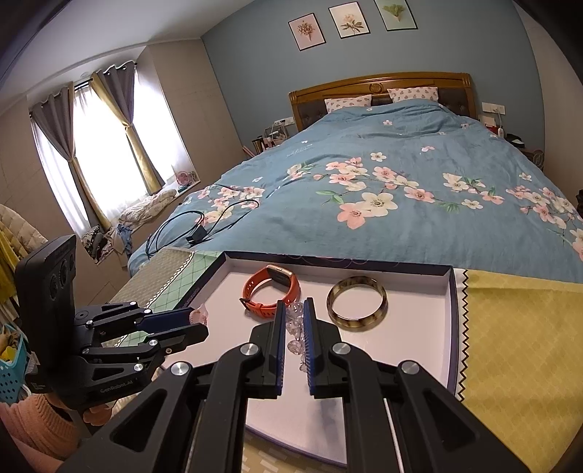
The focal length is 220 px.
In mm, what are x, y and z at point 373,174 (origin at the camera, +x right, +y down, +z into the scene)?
(245, -235, 620)

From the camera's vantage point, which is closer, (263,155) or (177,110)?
(263,155)

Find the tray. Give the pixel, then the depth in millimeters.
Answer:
(450, 327), 148 millimeters

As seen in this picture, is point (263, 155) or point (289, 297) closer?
point (289, 297)

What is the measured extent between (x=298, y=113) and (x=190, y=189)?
1.429m

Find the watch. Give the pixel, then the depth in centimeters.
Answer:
[273,289], 27.3 centimeters

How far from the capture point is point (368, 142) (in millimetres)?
879

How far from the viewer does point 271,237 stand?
0.503 metres

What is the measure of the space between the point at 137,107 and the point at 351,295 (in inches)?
114.00

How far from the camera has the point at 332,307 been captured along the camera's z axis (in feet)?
0.736

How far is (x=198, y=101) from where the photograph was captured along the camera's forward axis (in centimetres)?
202.5

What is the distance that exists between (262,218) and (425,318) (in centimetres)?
45.2

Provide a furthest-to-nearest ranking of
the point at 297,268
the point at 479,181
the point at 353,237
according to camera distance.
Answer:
the point at 479,181
the point at 353,237
the point at 297,268

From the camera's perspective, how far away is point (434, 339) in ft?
0.523

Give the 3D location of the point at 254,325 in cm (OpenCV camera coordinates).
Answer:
(-4.3, 8.1, 23.6)

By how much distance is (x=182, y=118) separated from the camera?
6.279 feet

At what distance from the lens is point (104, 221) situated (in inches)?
64.59

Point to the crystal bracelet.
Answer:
(296, 329)

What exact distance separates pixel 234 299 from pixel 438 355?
24.1cm

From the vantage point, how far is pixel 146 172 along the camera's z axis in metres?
2.002
